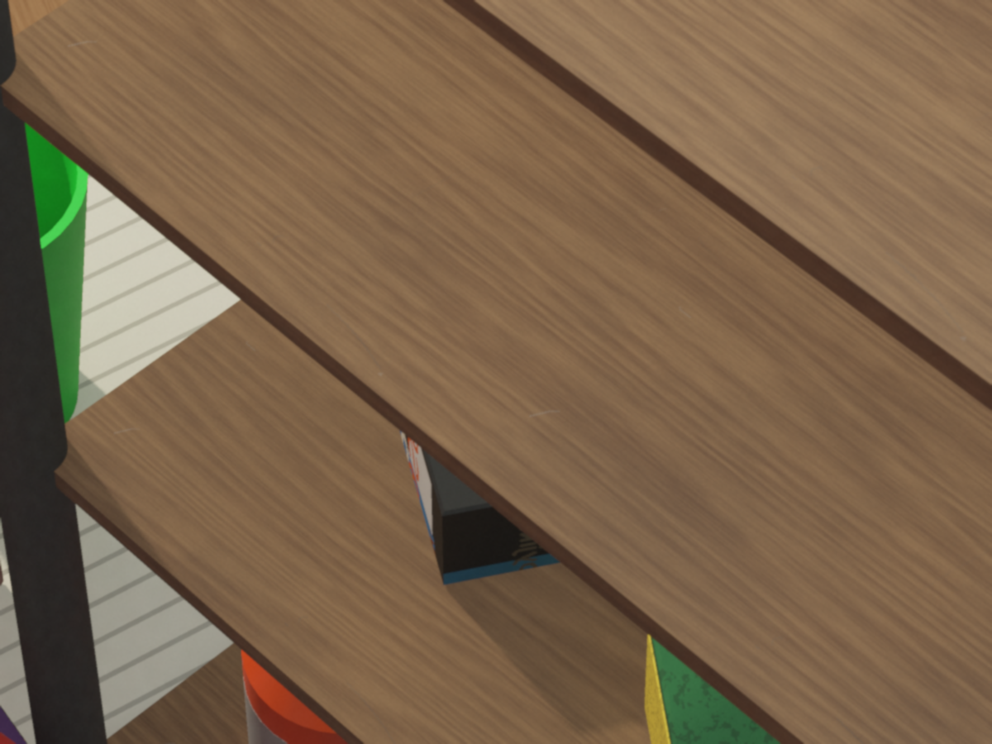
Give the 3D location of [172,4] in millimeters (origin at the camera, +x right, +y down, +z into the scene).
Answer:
(-74, -84, 951)

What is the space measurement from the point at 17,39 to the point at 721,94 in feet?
0.833

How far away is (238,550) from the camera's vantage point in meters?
1.028

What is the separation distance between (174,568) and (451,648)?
7.3cm

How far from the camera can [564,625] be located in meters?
1.013

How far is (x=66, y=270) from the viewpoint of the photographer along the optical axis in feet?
3.869

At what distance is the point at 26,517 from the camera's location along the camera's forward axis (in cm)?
105.4

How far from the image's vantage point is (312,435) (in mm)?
1051

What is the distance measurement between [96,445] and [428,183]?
0.169 meters

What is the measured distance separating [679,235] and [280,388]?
184 mm

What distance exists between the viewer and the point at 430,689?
39.41 inches

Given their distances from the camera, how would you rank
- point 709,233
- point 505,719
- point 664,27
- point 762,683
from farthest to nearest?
point 505,719 → point 709,233 → point 762,683 → point 664,27

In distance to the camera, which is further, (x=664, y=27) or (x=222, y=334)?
(x=222, y=334)

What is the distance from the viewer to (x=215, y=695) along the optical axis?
3.843ft

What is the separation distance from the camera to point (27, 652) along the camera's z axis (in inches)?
43.47

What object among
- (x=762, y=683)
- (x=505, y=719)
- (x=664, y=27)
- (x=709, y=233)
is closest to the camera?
(x=664, y=27)

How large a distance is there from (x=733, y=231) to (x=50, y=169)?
0.347m

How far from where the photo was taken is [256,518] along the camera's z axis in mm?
1034

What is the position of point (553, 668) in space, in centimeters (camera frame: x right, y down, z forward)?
(1.4, 7.2, 100.5)

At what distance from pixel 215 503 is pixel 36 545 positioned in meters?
0.055

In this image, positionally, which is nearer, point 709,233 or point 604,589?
point 604,589

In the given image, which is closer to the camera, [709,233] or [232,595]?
[709,233]

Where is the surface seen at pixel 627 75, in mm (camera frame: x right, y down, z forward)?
(24, -53, 743)
